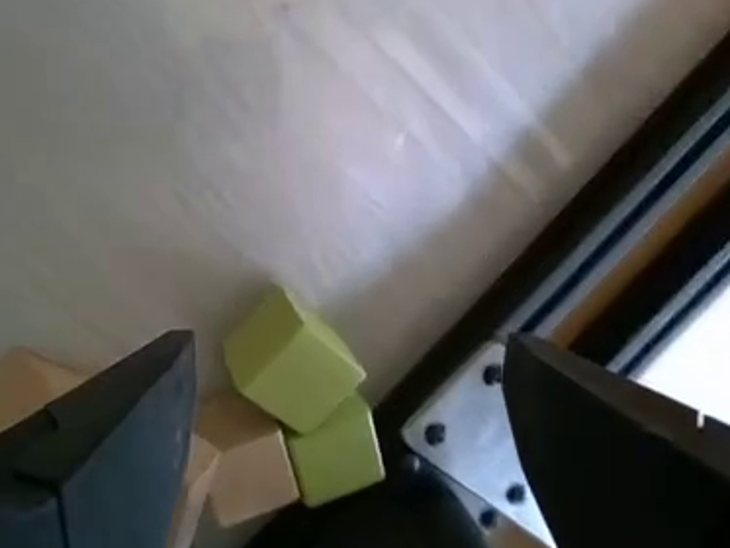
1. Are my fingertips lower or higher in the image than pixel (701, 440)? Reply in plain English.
The fingertips are higher in the image.
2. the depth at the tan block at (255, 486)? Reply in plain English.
Estimated at 0.211 m.
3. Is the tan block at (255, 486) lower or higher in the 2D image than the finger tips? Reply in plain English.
In the 2D image, the tan block at (255, 486) appears lower than the finger tips.
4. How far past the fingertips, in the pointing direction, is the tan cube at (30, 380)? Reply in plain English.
0.083 m in the pointing direction.
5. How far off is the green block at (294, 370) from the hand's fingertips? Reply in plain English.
roughly 0.090 m
